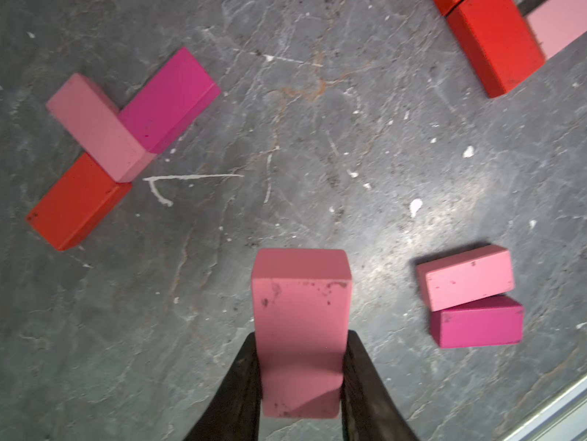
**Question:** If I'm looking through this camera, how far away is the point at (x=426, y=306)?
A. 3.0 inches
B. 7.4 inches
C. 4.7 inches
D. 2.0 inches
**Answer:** B

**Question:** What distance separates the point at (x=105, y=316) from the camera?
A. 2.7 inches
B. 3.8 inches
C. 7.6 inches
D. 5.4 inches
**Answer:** C

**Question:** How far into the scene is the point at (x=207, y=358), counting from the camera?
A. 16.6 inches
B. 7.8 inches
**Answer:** B

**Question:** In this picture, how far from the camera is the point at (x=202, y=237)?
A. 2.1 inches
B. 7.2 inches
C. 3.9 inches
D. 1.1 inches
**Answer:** B

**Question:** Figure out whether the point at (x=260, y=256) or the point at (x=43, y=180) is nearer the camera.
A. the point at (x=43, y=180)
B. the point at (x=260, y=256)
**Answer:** B

